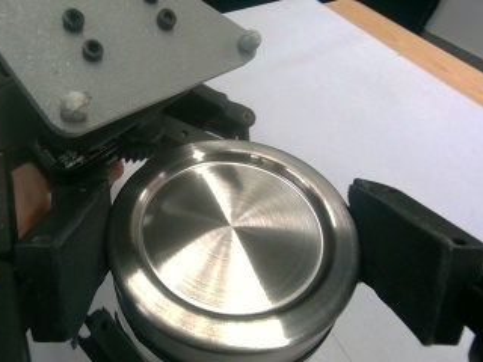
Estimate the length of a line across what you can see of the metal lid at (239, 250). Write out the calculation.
Actual size ≈ 6.1 cm
Edge pixels: (109, 250), (356, 250)
Size in pixels = 356 - 109 = 247 px
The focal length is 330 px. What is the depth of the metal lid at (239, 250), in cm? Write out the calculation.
Distance from the camera = focal length * actual size / size in pixels = 330 * 6.1 / 247 = 8.1 cm
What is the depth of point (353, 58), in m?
0.42
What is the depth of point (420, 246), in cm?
7.0
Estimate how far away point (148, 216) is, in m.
0.08
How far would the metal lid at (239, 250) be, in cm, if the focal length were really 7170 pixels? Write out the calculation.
Distance from the camera = focal length * actual size / size in pixels = 7170 * 6.1 / 247 = 177.1 cm
